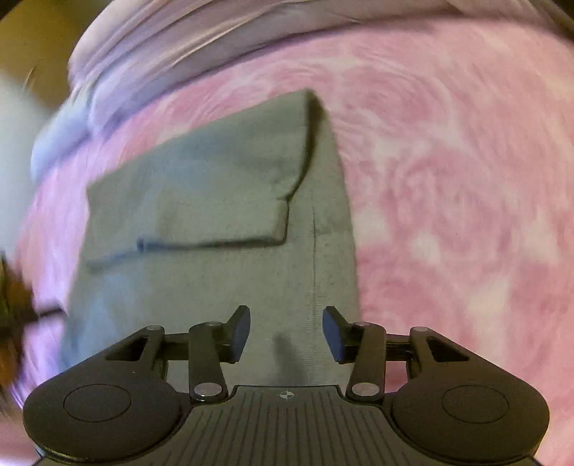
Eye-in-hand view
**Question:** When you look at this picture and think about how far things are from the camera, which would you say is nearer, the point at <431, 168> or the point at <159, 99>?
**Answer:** the point at <431, 168>

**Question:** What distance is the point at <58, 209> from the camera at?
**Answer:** 21.0 inches

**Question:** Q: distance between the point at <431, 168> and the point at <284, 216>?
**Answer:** 5.1 inches

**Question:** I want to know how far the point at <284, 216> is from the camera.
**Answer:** 7.6 inches

